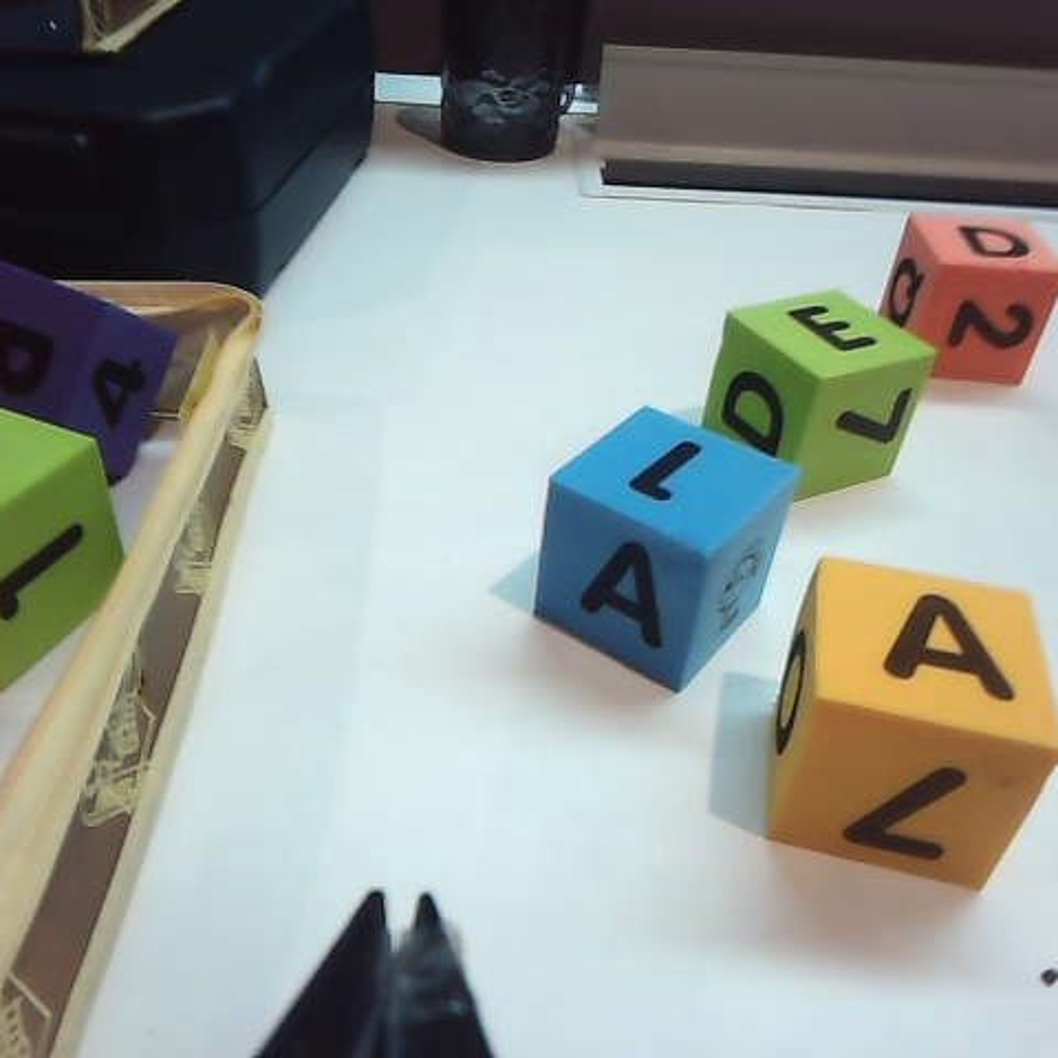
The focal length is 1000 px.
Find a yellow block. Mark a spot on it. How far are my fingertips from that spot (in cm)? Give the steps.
Where the fingertips would meet: pixel (397, 933), depth: about 9.5 cm
Yellow block: pixel (907, 715), depth: about 20.8 cm
Ahead = object depth - fingertip depth = 20.8 - 9.5 = 11.3 cm
Right of the fingertips: about 9.4 cm
Down from the fingertips: about 0.0 cm
Distance = sqrt(ahead^2 + right^2 + down^2) = sqrt(11.3^2 + 9.4^2 + 0.0^2) = 14.7 cm
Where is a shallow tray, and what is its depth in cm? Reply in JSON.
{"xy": [104, 730], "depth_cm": 20.2}
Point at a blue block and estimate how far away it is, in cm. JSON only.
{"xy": [664, 545], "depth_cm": 25.4}
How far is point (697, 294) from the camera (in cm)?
48.1
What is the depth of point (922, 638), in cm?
22.6
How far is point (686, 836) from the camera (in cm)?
24.1
